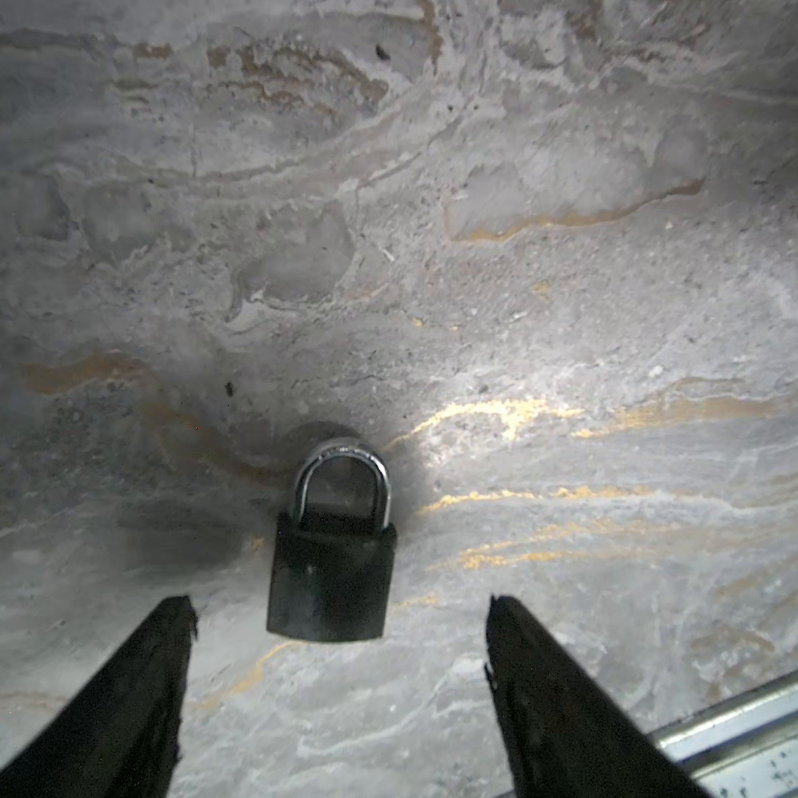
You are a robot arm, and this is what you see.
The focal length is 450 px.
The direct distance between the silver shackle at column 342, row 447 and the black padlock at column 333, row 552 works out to 2.5 centimeters.
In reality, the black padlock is 3.0 centimeters wide.
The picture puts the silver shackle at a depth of 11.9 centimeters.
